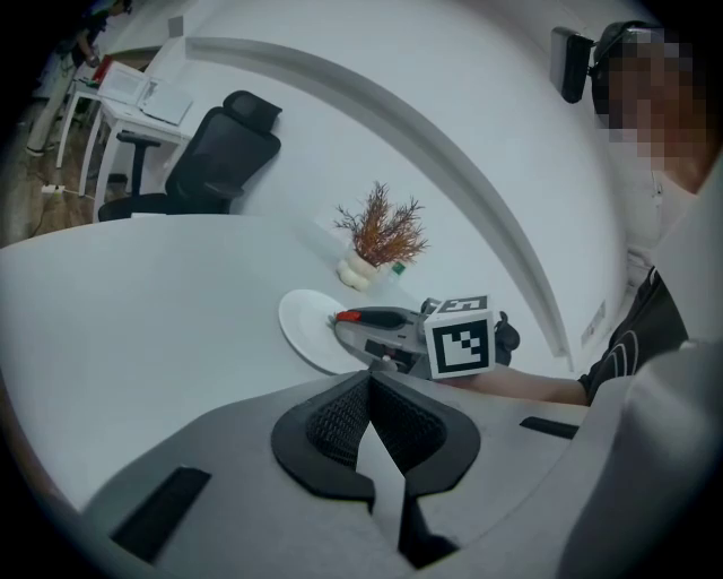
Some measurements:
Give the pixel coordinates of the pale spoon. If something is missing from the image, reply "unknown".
unknown
